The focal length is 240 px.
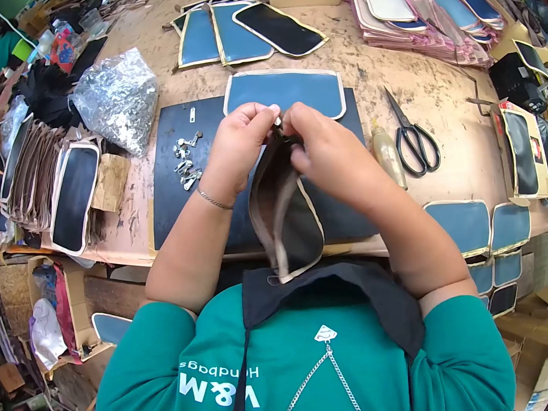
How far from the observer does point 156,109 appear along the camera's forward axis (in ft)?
1.50

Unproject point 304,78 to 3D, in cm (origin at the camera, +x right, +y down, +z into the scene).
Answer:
(5.9, -25.6, 43.1)

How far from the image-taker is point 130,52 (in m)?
0.33

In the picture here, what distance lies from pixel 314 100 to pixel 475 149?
0.43 metres

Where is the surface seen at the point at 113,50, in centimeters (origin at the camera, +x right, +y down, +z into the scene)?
(-53.9, -51.3, 52.5)

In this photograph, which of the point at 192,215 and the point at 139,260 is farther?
the point at 139,260

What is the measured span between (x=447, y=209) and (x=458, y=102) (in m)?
0.30

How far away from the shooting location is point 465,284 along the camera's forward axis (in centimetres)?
23.3

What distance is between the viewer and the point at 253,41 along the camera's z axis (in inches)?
17.84

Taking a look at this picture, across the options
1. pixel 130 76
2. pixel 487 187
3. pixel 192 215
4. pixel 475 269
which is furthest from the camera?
pixel 475 269

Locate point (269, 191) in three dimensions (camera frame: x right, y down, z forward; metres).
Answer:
(-0.007, -0.019, 0.323)

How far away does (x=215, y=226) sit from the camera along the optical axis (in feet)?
0.91

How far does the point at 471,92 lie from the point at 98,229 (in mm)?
1019

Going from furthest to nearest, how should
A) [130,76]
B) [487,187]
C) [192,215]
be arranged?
[487,187]
[130,76]
[192,215]

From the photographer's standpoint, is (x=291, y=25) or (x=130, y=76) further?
(x=291, y=25)

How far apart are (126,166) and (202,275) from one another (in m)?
0.32

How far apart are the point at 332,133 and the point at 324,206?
0.564ft

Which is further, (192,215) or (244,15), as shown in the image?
(244,15)

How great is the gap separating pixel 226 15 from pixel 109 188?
0.49 meters

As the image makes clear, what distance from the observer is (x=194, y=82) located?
472mm

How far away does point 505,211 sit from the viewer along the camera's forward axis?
388 mm

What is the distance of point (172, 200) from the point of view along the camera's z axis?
40.9 centimetres

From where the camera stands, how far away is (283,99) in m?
0.42
